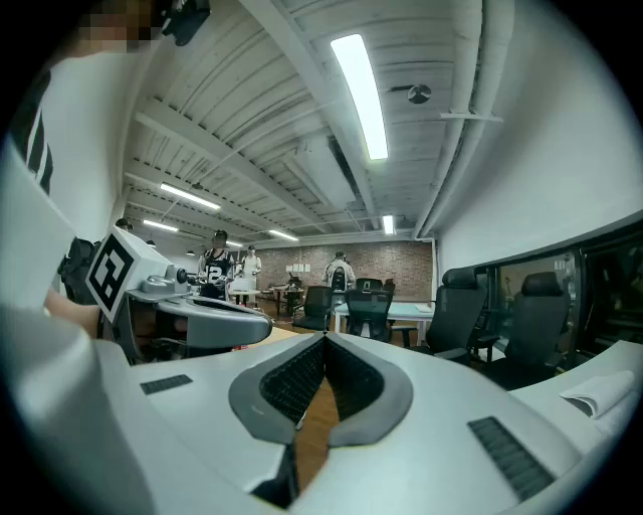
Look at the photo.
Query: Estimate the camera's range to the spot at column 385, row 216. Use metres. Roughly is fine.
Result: Around 2.7 m.
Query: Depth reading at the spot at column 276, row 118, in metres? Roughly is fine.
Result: Around 1.4 m.
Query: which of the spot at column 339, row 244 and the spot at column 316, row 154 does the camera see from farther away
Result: The spot at column 339, row 244.
